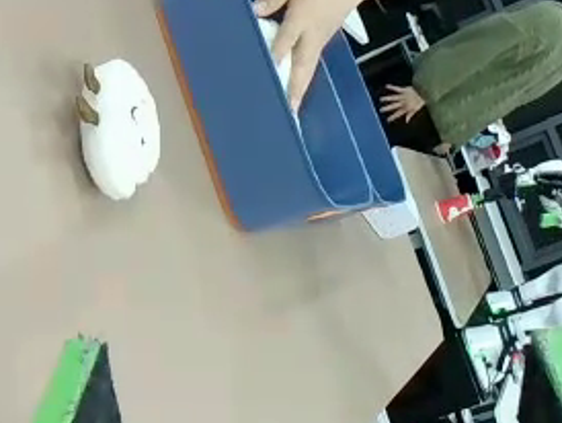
**Compute the depth of the point at <327, 179> in camera coordinates.
A) 33 inches B) 19 inches**
A

**Find the depth of the point at <132, 329>.
A) 10 inches B) 19 inches**
B

**Compute the norm of the vector from the point at <60, 343> to the point at <95, 142>. (in inches) A rough figure will do.**
5 inches

**Find the distance between the point at <329, 103> and the camera.
A) 53 inches B) 33 inches**
B

**What's the camera's distance to the point at <60, 343>?
A) 16 inches B) 29 inches**
A

